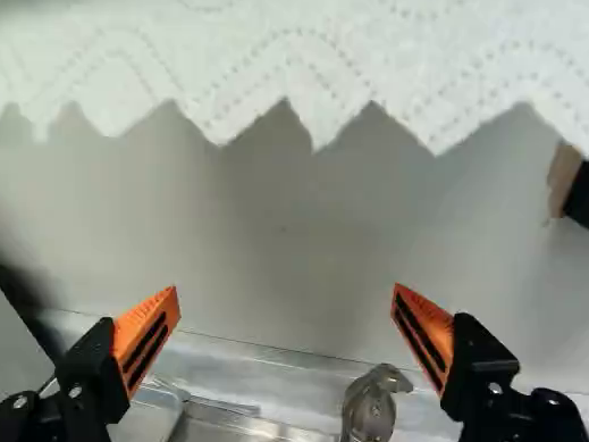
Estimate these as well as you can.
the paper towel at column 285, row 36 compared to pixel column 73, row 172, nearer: The paper towel at column 285, row 36.
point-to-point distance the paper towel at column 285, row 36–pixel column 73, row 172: 37 centimetres.
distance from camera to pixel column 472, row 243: 27 centimetres.
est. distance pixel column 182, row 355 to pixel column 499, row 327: 42 centimetres.
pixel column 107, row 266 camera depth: 38 centimetres.
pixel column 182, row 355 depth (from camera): 40 centimetres.
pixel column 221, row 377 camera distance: 41 centimetres.
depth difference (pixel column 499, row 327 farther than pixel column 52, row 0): 25 centimetres.
